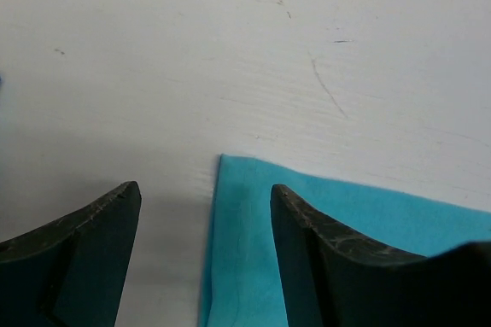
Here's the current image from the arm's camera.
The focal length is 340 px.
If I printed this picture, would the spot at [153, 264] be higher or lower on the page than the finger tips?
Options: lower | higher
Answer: lower
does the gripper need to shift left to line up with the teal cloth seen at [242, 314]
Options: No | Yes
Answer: No
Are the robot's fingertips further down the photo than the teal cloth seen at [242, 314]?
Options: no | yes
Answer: no
